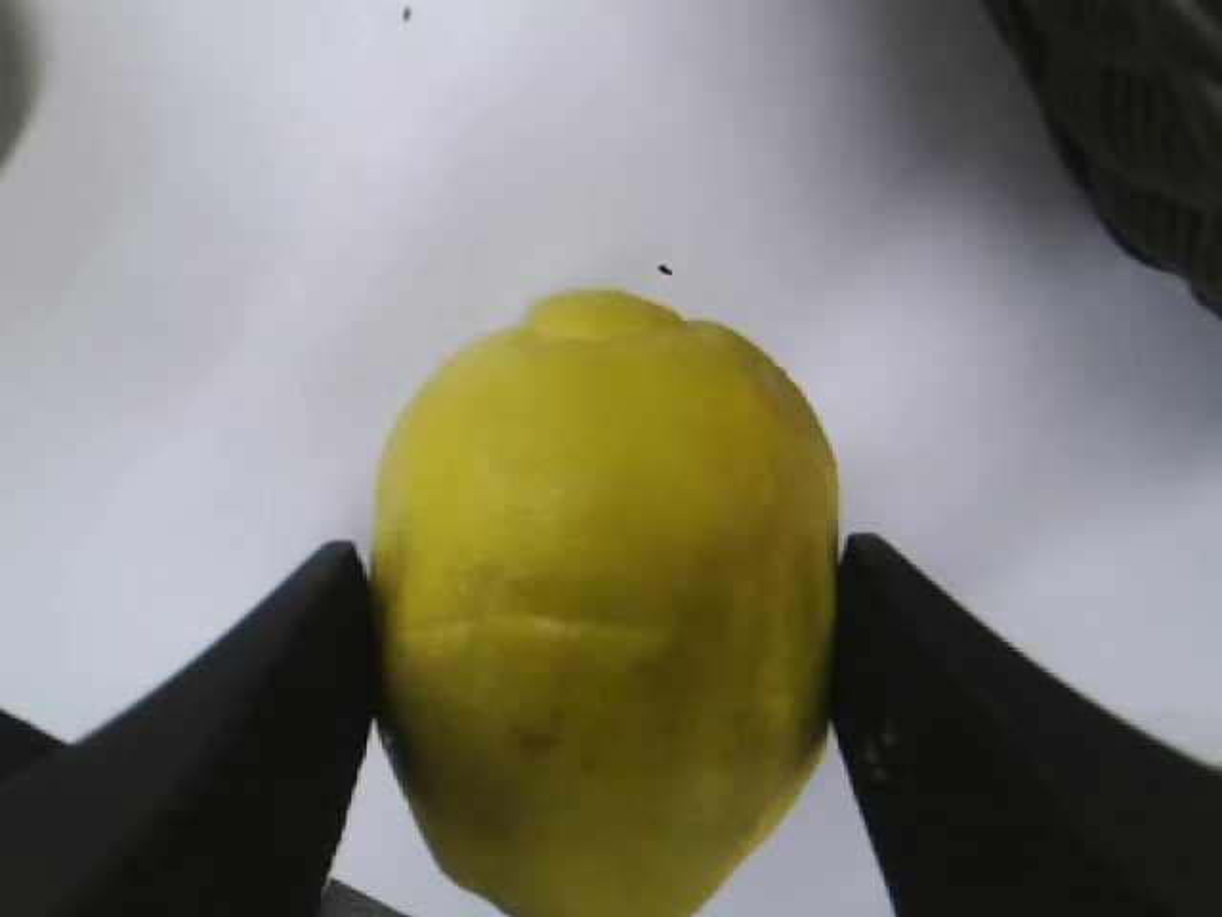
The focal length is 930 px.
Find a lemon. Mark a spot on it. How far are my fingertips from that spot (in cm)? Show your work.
Where the fingertips would meet: pixel (606, 620), depth ~ 12.1 cm
Lemon: pixel (604, 549), depth ~ 9.5 cm
Forward = object depth - fingertip depth = 9.5 - 12.1 = -2.6 cm
Right of the fingertips ~ 0.0 cm
Down from the fingertips ~ -1.3 cm
Distance = sqrt(forward**2 + right**2 + down**2) = sqrt((-2.6)**2 + 0.0**2 + (-1.3)**2) = 2.9 cm
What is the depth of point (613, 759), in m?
0.097
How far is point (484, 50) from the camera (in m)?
0.158
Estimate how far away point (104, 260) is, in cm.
17.2
